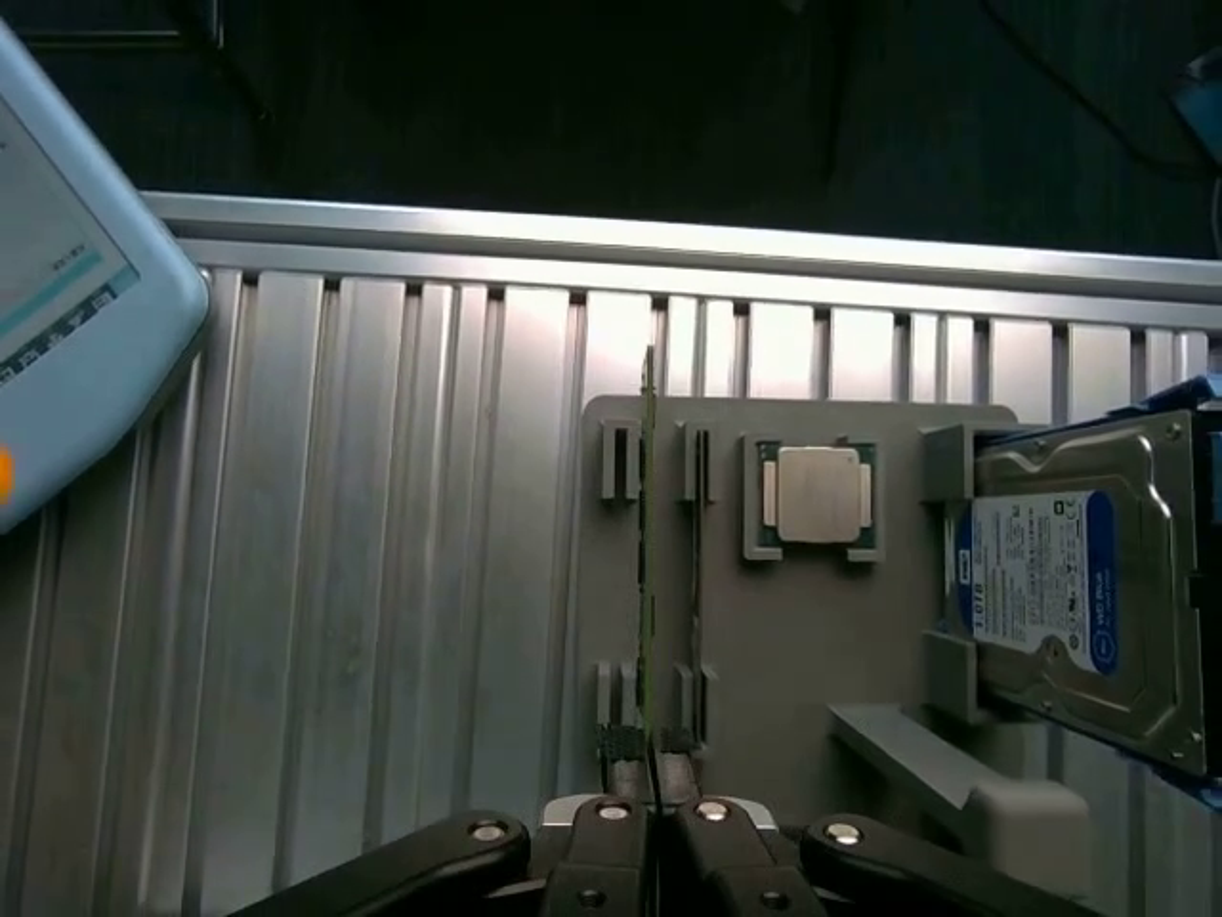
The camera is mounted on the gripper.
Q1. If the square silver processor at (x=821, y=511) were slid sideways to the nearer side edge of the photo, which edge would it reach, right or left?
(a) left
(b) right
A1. b

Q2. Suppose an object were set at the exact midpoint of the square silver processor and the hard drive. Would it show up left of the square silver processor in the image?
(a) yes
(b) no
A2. b

